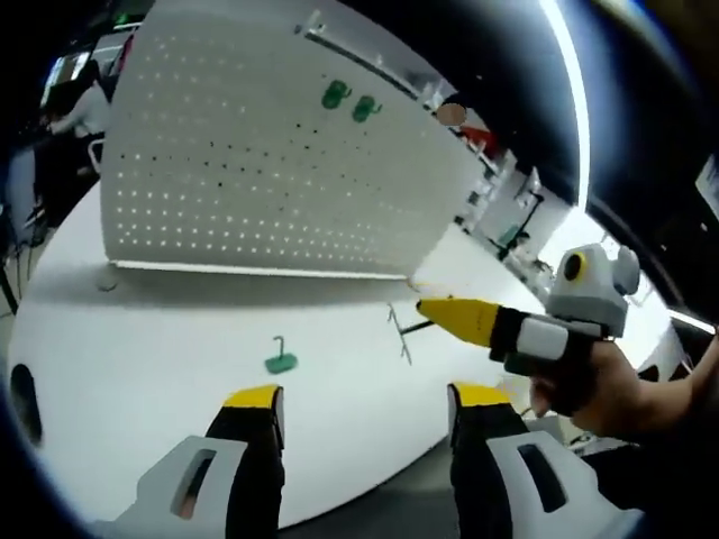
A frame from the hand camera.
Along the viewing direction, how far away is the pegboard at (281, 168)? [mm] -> 296 mm.
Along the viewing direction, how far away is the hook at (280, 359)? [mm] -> 287 mm.
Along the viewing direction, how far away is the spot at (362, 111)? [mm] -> 286 mm.
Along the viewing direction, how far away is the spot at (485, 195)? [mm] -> 4128 mm.
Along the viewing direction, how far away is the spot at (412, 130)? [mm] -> 345 mm.
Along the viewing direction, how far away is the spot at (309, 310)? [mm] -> 395 mm.
